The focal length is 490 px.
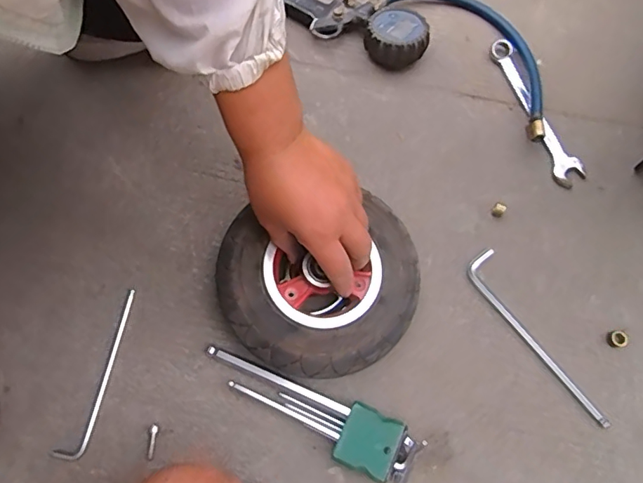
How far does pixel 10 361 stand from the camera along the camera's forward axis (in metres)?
0.47

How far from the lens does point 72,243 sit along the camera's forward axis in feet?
1.65

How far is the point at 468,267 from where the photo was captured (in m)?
0.49

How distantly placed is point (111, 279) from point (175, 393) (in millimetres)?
131

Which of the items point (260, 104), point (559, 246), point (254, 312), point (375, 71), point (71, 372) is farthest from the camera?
point (375, 71)

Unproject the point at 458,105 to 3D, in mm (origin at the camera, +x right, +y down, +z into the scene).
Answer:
(157, -156, 562)

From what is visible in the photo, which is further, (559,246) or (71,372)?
(559,246)

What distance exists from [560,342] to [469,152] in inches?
8.49

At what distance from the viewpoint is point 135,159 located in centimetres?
52.5

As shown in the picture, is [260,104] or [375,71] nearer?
[260,104]

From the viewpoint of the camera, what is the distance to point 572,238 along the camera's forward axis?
512 mm

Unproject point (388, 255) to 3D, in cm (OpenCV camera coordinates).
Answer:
(6.1, 1.2, 44.7)

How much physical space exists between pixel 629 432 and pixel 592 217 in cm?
21.3

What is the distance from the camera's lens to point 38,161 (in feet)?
1.74

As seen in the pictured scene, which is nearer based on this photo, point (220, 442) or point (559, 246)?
point (220, 442)

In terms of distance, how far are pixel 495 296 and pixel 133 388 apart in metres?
0.35

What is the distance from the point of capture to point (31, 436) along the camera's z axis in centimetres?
44.1

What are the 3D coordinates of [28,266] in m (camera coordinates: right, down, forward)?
(-0.297, 0.025, 0.497)

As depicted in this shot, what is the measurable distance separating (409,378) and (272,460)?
145 mm

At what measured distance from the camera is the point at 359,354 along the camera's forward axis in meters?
0.42

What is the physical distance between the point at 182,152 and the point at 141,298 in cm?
16.3

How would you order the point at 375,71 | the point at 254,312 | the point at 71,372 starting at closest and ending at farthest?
1. the point at 254,312
2. the point at 71,372
3. the point at 375,71

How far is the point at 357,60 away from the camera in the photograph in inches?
22.84
